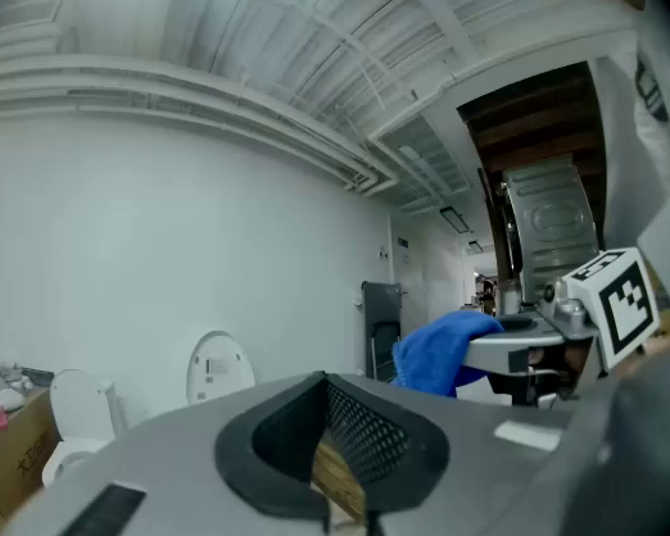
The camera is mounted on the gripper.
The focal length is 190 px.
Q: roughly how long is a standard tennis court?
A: A standard tennis court is about 23.8 m long.
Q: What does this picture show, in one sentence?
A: A fisheye view past a dark gripper into a white room with overhead pipes, toilet-like fixtures on the left, and a blue cloth and a marker cube on the right.
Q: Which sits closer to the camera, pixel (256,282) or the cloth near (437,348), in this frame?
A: When pixel (256,282) and the cloth near (437,348) are compared by distance to the camera, the closer is the cloth near (437,348).
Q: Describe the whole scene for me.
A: The view is a wide, distorted look into a white-walled room with pipes running along the top of the wall. A dark gripper sits at the bottom, with two white toilet-like fixtures and a cardboard box on the left. On the right there's a blue cloth draped over a grey surface and a white cube with black and white markers.
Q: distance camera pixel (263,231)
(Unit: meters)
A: Looking through the camera, pixel (263,231) is about 1.49 meters away.
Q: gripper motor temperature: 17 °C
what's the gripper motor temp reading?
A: 17 °C
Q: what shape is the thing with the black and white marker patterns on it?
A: It's a cube.
